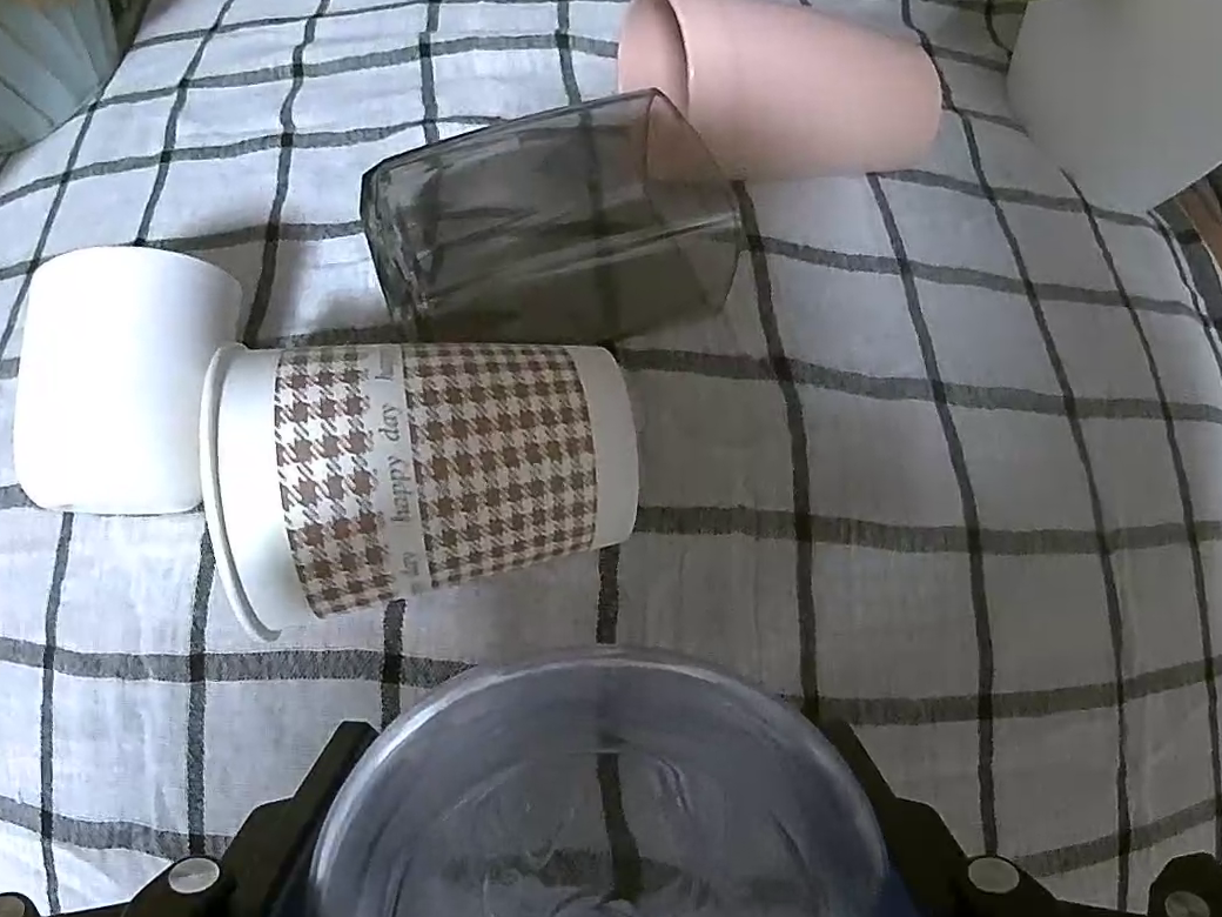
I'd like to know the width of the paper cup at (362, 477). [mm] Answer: 55 millimeters.
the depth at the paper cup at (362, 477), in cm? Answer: 14.0 centimeters.
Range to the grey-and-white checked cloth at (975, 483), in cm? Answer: 21.1 centimeters.
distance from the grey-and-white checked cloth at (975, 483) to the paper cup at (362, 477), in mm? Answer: 185 millimeters.
